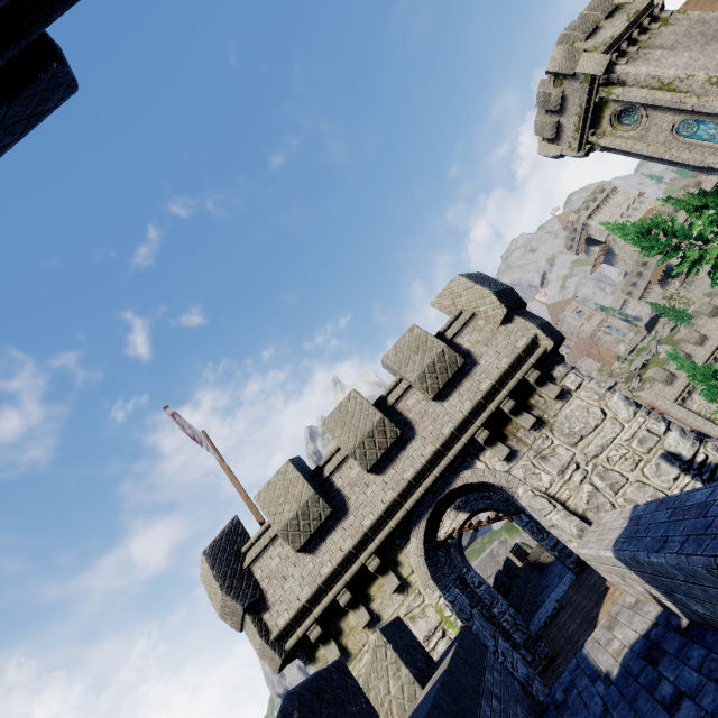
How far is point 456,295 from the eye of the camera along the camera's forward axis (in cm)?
1045

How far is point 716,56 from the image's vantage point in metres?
20.9

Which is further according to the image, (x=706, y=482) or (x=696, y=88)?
(x=696, y=88)

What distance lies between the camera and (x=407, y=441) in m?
9.24

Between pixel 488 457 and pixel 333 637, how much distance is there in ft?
18.2

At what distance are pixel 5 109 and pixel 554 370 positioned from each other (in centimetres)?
1023

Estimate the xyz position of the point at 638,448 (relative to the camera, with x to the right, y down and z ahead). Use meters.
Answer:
(6.19, 1.97, 7.94)

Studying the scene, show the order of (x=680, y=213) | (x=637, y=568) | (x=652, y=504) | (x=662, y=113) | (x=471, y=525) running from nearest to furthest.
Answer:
(x=637, y=568) → (x=652, y=504) → (x=471, y=525) → (x=662, y=113) → (x=680, y=213)

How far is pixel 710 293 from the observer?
42344 mm

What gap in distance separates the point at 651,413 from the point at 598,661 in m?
5.16

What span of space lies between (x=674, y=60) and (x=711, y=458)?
27.6 meters

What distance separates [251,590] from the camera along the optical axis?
28.8 feet

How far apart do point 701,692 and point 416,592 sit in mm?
5447

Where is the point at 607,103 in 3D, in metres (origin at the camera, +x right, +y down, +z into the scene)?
(17.32, -17.78, 25.02)

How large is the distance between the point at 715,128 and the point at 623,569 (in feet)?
98.9

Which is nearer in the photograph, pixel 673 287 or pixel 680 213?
pixel 680 213

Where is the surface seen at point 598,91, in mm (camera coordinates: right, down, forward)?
(16419, -18342, 24609)

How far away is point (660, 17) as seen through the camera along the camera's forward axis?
23.8 m

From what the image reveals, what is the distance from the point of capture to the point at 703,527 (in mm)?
3045

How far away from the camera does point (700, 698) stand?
11.5 feet

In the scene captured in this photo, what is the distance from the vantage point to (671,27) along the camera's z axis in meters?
23.1

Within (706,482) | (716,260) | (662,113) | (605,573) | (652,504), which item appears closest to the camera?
(652,504)

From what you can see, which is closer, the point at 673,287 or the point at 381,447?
the point at 381,447
